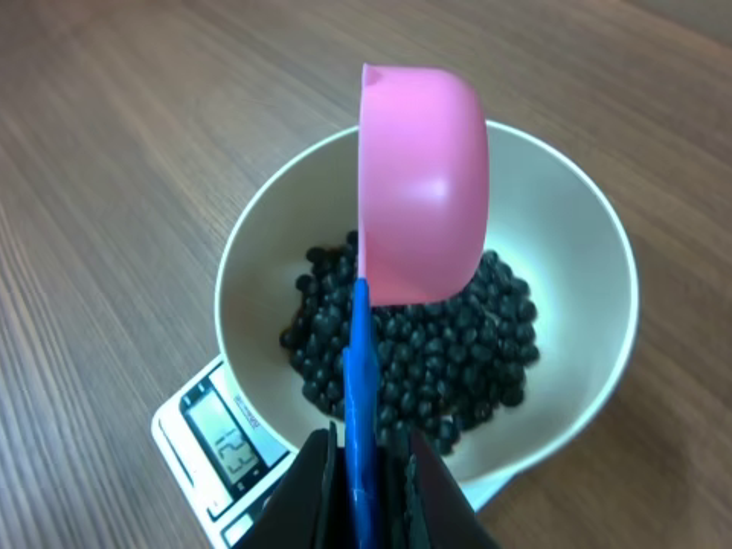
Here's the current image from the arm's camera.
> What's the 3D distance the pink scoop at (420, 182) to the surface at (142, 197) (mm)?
Roughly 326 mm
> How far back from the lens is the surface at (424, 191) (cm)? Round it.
Roughly 12 cm
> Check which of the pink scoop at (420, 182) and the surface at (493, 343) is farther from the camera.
The surface at (493, 343)
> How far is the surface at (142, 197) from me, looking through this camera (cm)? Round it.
Roughly 39 cm
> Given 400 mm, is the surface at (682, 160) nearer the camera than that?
Yes
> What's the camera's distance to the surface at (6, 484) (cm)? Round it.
Roughly 29 cm
